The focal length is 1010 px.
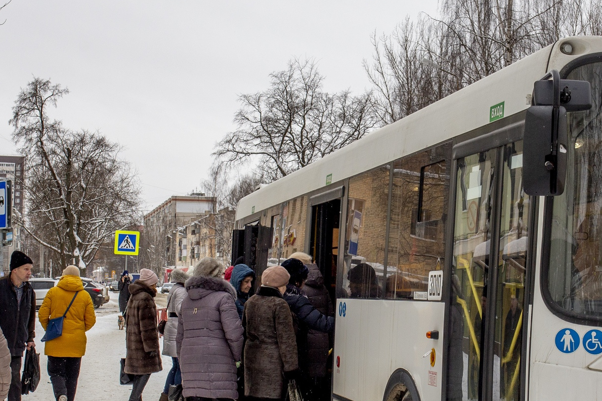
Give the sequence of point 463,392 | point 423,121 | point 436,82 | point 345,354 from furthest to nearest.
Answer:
1. point 436,82
2. point 345,354
3. point 423,121
4. point 463,392

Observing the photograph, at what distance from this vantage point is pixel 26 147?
52.3 metres

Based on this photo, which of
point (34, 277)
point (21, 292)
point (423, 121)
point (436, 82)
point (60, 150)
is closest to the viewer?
point (423, 121)

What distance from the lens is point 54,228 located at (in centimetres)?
5483

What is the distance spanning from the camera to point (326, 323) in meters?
9.23

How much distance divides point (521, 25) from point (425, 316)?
2519cm

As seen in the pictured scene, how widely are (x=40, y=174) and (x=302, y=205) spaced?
4478 cm

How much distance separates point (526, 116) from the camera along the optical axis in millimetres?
4797

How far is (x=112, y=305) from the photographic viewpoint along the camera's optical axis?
65938mm

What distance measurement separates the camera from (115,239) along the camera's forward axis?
27.2m

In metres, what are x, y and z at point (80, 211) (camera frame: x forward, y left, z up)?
(53.57, 11.14, -0.61)

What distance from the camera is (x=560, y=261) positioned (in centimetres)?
492

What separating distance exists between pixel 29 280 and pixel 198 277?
9.88 feet

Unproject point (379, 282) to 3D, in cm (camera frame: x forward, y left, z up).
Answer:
(794, -62, -65)

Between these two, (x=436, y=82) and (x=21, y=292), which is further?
(x=436, y=82)

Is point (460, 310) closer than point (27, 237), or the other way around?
point (460, 310)

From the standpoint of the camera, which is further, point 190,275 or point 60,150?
point 60,150

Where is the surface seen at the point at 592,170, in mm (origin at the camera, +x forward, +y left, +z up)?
(4911, -1443, 153)

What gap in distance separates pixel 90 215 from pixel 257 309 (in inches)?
1852

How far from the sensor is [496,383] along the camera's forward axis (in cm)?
552

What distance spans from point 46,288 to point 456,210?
44700mm

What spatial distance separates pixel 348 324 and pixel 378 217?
44.5 inches

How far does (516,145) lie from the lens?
5.67m
